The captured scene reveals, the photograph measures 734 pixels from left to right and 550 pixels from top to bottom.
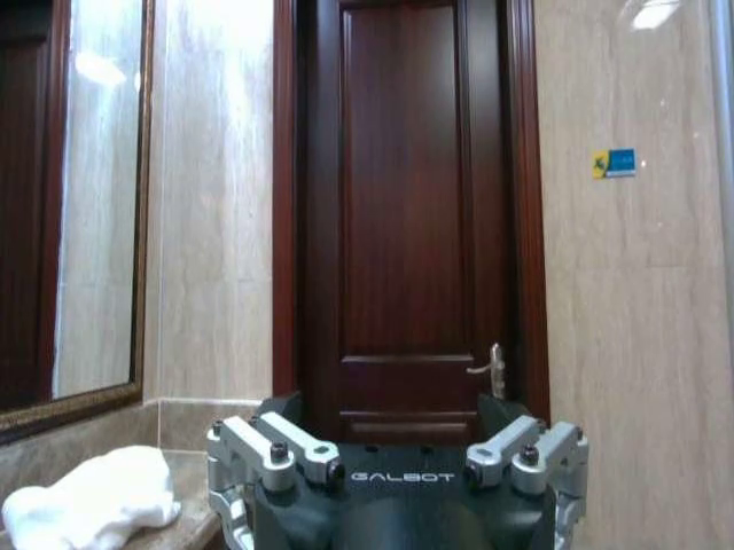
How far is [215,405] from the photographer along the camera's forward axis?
111.7 centimetres

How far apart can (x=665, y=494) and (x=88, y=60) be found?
1992 millimetres

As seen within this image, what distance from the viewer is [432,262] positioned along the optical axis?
1.19m

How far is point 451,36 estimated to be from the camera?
1.23m

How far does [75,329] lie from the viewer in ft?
3.88

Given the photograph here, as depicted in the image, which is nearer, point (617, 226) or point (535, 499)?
point (535, 499)

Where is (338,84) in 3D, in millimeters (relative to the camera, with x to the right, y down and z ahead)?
(-103, -493, 1254)

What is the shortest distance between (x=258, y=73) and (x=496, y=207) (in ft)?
2.69

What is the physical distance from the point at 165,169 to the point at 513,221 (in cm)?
111.3

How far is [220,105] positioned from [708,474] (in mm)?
1630

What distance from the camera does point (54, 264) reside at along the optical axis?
119.5 centimetres

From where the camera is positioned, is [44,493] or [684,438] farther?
[684,438]

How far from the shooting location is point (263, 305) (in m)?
1.15

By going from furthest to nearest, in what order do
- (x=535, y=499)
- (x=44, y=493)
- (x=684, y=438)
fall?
(x=684, y=438), (x=44, y=493), (x=535, y=499)

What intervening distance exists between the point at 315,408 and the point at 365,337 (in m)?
0.23

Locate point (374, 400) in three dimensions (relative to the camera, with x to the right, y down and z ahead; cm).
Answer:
(1.5, 28.9, 118.8)

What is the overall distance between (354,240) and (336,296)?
14.9 cm

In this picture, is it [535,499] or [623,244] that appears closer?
[535,499]

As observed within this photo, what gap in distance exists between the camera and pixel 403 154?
122.0 centimetres

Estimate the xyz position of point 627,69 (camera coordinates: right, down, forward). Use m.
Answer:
(0.749, -0.457, 1.072)

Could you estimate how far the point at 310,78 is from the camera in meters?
1.26

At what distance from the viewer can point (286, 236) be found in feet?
3.66

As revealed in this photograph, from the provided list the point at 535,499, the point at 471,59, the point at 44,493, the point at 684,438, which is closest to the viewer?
the point at 535,499
